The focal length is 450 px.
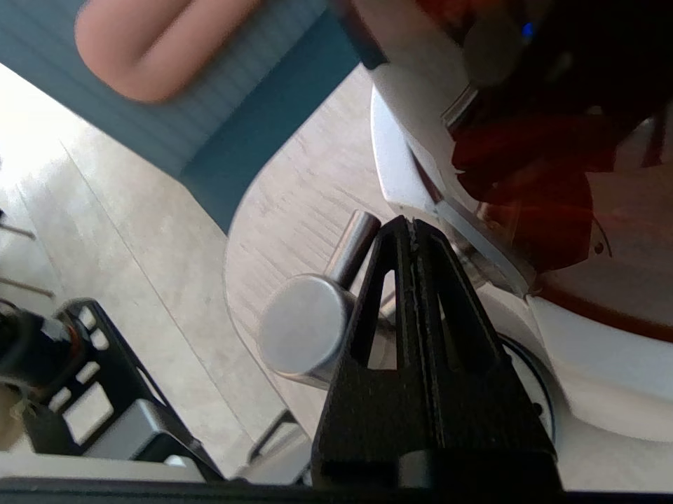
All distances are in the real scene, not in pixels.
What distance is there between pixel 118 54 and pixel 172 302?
3.328 feet

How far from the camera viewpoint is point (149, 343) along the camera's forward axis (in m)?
1.69

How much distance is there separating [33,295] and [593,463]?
8.165ft

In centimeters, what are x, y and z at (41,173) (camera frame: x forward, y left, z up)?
(266.4, 166.5, 44.3)

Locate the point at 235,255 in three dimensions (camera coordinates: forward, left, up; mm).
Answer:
(503, 110, -4)

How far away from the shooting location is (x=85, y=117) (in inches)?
38.45

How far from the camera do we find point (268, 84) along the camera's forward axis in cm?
108.5

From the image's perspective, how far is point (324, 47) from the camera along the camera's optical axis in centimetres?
103.9

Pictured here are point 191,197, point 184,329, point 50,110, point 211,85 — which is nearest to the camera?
point 211,85

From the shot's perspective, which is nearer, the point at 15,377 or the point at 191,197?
the point at 15,377

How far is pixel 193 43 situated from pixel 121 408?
2.400 feet

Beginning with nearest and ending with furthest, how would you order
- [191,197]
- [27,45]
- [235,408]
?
[27,45]
[235,408]
[191,197]

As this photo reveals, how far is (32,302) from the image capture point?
2.18m

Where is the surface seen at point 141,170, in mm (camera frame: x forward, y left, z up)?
(2174, 908, 381)

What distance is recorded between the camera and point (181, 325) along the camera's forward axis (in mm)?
1649

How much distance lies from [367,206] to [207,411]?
1.22m

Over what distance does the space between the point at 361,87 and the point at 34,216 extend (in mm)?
2584

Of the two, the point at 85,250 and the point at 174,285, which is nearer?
the point at 174,285

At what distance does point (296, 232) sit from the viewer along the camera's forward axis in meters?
0.47

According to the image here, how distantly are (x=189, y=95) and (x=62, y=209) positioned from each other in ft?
5.64

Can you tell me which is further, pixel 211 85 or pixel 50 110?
pixel 50 110

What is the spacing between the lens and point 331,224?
452 mm

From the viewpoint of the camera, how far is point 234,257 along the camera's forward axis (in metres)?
0.50
